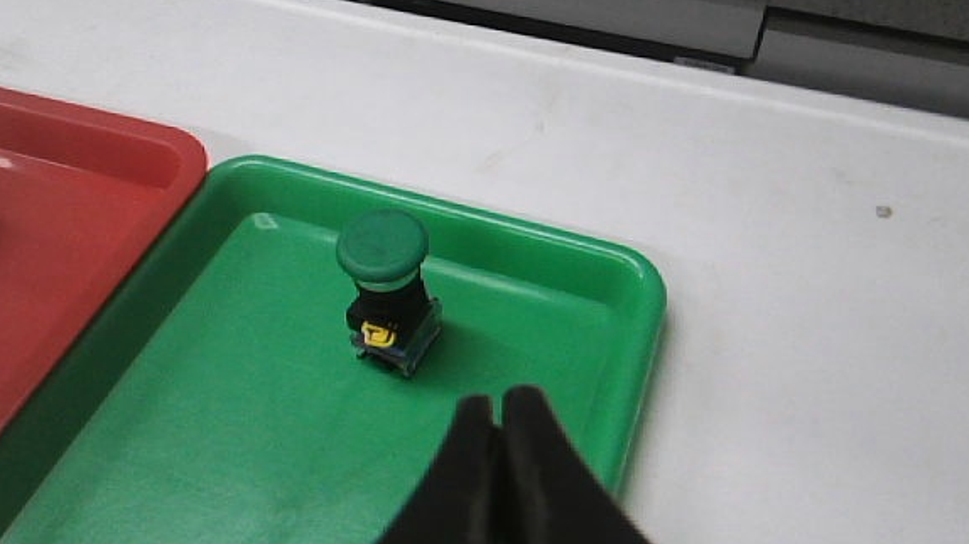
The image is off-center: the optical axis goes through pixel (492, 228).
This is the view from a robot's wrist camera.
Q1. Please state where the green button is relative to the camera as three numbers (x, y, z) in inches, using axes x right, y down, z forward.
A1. -1.8, 0.2, 13.4

